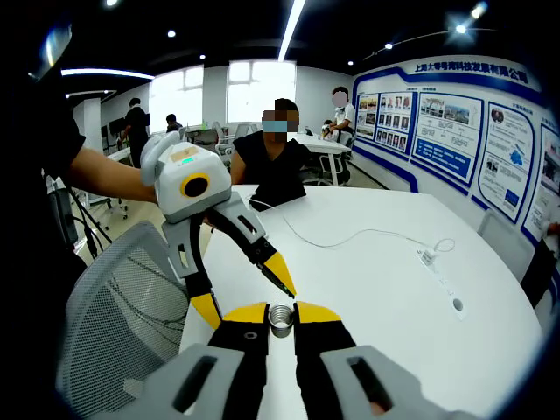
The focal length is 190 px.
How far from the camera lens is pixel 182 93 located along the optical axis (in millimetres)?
3427

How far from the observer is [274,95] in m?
3.78

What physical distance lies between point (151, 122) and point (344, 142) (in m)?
4.90

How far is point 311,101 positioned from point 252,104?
1457 millimetres

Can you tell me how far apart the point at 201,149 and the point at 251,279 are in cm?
28.4

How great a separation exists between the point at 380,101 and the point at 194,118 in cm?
431.4

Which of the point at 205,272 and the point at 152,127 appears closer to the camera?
the point at 205,272

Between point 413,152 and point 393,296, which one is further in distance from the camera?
point 413,152

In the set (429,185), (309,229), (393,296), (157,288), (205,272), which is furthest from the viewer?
(429,185)

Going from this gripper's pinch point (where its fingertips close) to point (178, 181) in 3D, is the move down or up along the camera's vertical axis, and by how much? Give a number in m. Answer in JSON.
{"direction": "up", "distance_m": 0.090}

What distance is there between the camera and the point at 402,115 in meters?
2.25

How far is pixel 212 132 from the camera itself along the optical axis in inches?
157.03

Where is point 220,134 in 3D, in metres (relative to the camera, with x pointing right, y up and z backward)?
(-1.276, 1.659, -3.314)

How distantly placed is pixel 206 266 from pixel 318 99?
4.71 meters

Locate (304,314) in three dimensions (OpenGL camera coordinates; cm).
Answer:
(1.2, -5.5, -9.2)

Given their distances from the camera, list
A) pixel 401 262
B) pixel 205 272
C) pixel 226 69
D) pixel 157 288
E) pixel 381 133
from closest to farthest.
pixel 205 272 < pixel 157 288 < pixel 401 262 < pixel 381 133 < pixel 226 69

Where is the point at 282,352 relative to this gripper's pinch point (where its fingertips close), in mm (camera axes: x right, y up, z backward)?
(-6, -147, -103)

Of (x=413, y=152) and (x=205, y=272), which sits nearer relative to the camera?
(x=205, y=272)

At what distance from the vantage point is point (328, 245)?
464 millimetres

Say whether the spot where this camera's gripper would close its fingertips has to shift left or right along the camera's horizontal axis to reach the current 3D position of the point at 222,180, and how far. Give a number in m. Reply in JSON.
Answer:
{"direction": "left", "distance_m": 0.061}

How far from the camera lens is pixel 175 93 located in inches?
133.36

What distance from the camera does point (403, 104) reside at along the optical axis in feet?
6.97

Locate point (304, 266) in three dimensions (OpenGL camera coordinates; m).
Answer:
(0.046, -0.111, -0.399)

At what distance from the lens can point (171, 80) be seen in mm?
3176

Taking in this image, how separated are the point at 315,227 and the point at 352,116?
255.5 centimetres

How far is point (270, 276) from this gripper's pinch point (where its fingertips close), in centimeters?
5.6

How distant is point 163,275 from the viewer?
11.16 inches
